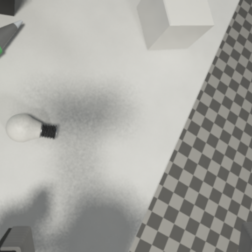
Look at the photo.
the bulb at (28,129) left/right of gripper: Left
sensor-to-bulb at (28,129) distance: 8.2 in
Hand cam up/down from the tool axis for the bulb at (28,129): Up
